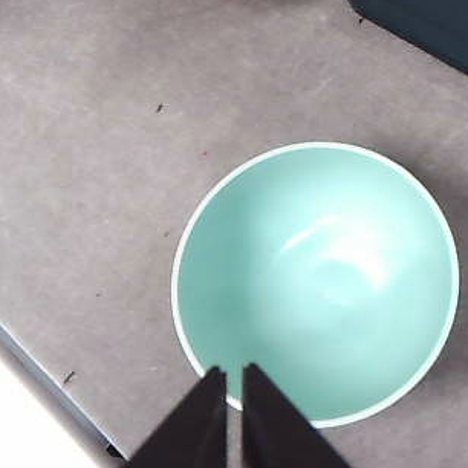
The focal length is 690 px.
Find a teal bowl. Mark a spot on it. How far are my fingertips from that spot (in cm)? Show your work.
Where the fingertips would meet: pixel (236, 388), depth ~ 12.3 cm
Teal bowl: pixel (318, 282), depth ~ 33.2 cm
Forward = object depth - fingertip depth = 33.2 - 12.3 = 20.9 cm
Right of the fingertips ~ 4.1 cm
Down from the fingertips ~ -0.1 cm
Distance = sqrt(forward**2 + right**2 + down**2) = sqrt(20.9**2 + 4.1**2 + (-0.1)**2) = 21.3 cm
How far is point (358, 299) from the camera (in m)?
0.323
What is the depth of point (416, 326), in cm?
28.6
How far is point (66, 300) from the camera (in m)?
0.382
